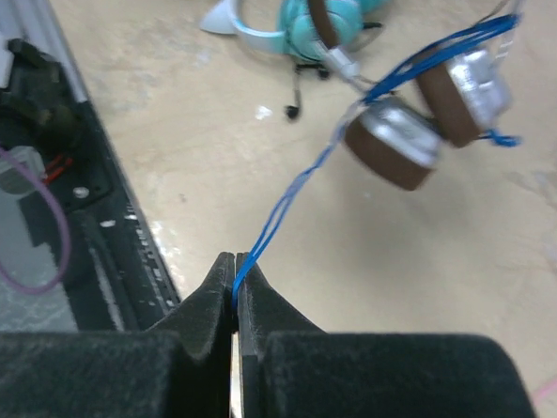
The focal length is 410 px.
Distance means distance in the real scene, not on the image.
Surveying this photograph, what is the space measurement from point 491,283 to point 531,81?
8.83 inches

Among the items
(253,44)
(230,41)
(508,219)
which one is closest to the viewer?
(508,219)

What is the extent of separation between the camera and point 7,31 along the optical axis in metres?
0.529

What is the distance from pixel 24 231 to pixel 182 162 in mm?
207

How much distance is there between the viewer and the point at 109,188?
0.465m

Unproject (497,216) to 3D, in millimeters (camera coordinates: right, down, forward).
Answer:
(222, 8, 437)

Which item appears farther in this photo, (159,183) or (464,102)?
(159,183)

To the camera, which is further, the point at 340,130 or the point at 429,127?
the point at 340,130

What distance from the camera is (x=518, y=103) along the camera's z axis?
1.516 ft

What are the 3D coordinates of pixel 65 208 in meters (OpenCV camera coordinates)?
(-0.253, -0.001, 0.460)

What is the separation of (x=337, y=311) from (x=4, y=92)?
0.377m

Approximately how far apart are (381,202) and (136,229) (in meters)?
0.275

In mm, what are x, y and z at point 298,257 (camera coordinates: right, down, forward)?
(20, 52, 441)

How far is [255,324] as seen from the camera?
8.1 cm

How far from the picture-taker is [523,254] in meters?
0.428

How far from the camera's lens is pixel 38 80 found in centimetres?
37.1

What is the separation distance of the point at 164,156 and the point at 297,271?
206 millimetres

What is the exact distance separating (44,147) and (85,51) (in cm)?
16.0

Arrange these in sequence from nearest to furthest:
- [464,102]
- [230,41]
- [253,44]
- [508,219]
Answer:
[464,102] → [508,219] → [253,44] → [230,41]

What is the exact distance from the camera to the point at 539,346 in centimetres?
40.8

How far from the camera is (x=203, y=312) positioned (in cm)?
8.7

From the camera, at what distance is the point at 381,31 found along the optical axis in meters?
0.493
